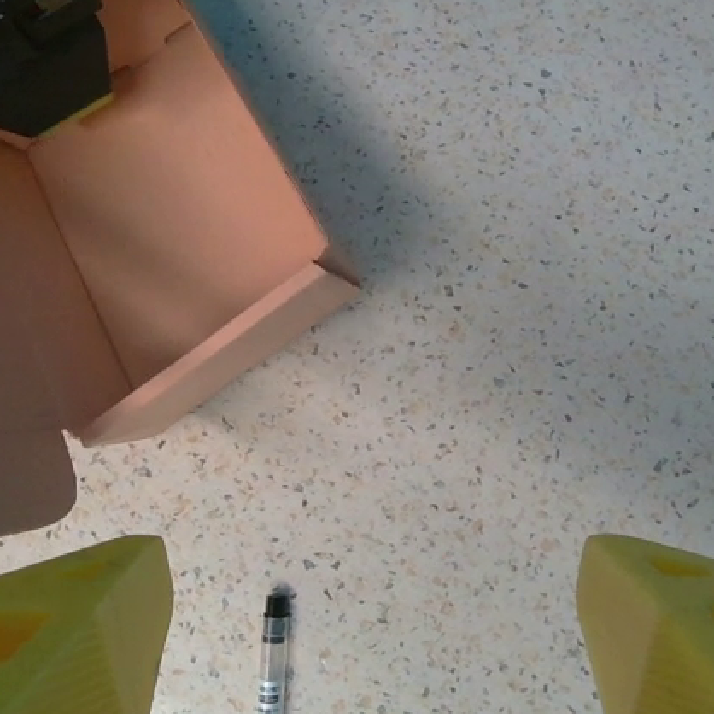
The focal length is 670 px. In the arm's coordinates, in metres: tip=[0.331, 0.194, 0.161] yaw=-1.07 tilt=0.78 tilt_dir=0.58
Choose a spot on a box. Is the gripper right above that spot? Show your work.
Box: pixel (81, 279)
Spot straight below the gripper: (405, 550)
Offset right in the image: about -0.128 m
Offset up in the image: about 0.105 m
Image right, in the arm's axes = (cos(yaw), sin(yaw)) = (cos(-1.07), sin(-1.07)) = (0.480, -0.877)
Image up, in the arm's axes = (-sin(yaw), cos(yaw)) = (0.877, 0.480)
Move = offset right * image right + offset up * image up = -0.128 * (0.480, -0.877) + 0.105 * (0.877, 0.480) = (0.031, 0.163) m
Target = tip + move = (0.331, 0.194) + (0.031, 0.163) = (0.362, 0.357) m
Length of the move = sqrt(0.031^2 + 0.163^2) = 0.166 m
Lined up (within 0.02 m)? 0.166 >= 0.02, so no
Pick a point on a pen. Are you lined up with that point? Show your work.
Pen: pixel (279, 607)
Spot straight below the gripper: (405, 550)
Offset right in the image: about -0.044 m
Offset up in the image: about -0.018 m
Image right, in the arm's axes = (cos(yaw), sin(yaw)) = (cos(-1.07), sin(-1.07)) = (0.480, -0.877)
Image up, in the arm's axes = (-sin(yaw), cos(yaw)) = (0.877, 0.480)
Move = offset right * image right + offset up * image up = -0.044 * (0.480, -0.877) + (-0.018) * (0.877, 0.480) = (-0.037, 0.030) m
Target = tip + move = (0.331, 0.194) + (-0.037, 0.030) = (0.294, 0.224) m
Length of the move = sqrt((-0.037)^2 + 0.030^2) = 0.048 m
Lined up (within 0.02 m)? 0.048 >= 0.02, so no
